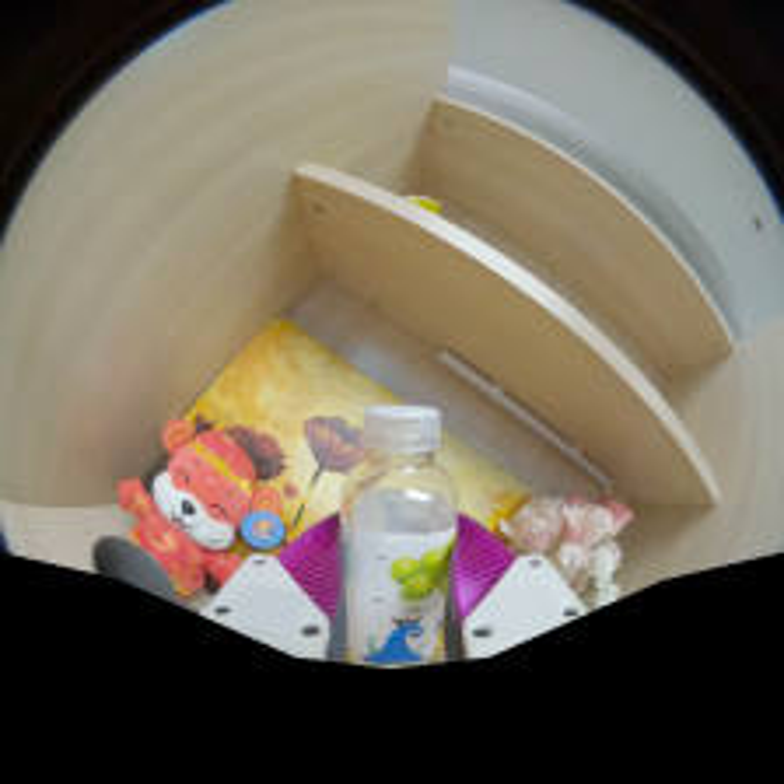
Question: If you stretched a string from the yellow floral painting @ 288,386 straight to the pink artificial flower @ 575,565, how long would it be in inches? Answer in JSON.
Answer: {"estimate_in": 16.9}

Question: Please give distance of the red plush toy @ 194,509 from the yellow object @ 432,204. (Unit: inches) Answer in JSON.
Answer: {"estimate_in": 15.9}

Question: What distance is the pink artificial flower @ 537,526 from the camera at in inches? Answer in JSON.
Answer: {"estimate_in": 11.5}

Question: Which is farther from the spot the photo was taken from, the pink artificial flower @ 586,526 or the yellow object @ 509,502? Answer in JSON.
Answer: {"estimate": "yellow object"}

